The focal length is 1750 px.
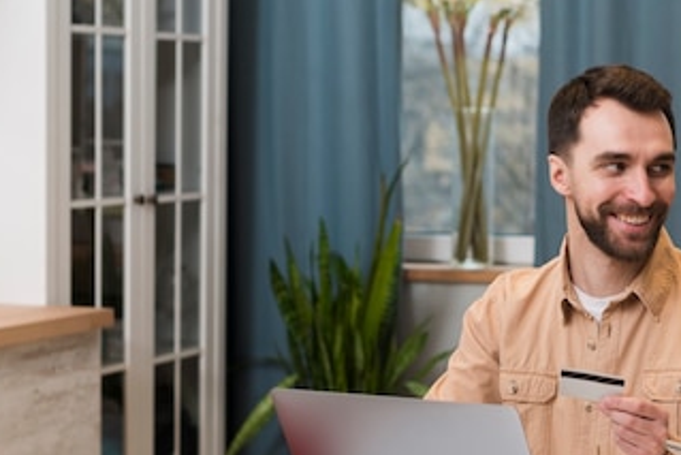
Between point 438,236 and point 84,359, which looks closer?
point 84,359

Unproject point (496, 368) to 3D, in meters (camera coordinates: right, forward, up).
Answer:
(0.27, 2.97, -0.24)

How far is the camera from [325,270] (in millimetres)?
4540

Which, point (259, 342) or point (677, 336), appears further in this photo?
point (259, 342)

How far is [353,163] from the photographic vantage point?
4.68 metres

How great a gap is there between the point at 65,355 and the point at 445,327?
116cm

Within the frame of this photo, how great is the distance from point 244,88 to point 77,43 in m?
0.80

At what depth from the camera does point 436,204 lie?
4.76 metres

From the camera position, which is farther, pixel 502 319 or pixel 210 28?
pixel 210 28

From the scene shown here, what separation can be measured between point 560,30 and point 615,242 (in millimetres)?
1632

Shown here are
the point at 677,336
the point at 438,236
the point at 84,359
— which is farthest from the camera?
the point at 438,236

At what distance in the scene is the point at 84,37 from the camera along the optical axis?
4126 millimetres

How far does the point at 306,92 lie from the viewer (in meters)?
4.74

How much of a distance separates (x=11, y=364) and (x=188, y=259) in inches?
33.8

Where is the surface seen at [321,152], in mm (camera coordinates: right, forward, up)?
(-51, 4721, 201)

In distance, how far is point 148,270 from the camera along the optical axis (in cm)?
434

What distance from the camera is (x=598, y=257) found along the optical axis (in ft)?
9.41

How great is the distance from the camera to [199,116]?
14.8ft

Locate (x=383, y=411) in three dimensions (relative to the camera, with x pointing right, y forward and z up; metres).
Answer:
(0.05, 2.15, -0.23)

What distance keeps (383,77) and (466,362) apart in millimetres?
1776

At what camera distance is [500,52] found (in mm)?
4592

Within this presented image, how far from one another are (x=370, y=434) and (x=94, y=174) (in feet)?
6.94

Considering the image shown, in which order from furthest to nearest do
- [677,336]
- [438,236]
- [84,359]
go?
[438,236] → [84,359] → [677,336]
